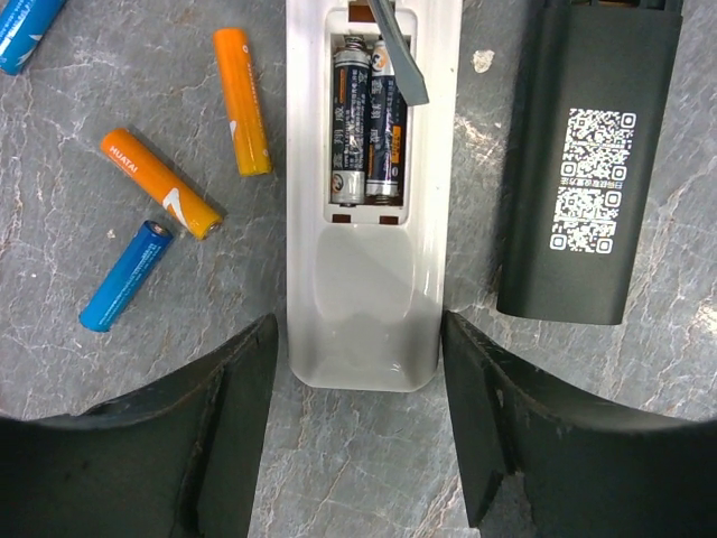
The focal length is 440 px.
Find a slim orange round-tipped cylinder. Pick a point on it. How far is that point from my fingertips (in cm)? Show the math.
Where the fingertips would meet: at (358, 327), depth ≈ 14.9 cm
Slim orange round-tipped cylinder: at (230, 39), depth ≈ 12.9 cm
Ahead = object depth - fingertip depth = 12.9 - 14.9 = -2.0 cm
Right of the fingertips ≈ -3.8 cm
Down from the fingertips ≈ -8.7 cm
Straight-line distance = √(ahead² + right² + down²) = √((-2.0)² + (-3.8)² + (-8.7)²) = 9.7 cm
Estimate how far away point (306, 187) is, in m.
0.13
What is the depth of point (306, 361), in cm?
13.8
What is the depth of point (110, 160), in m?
0.15
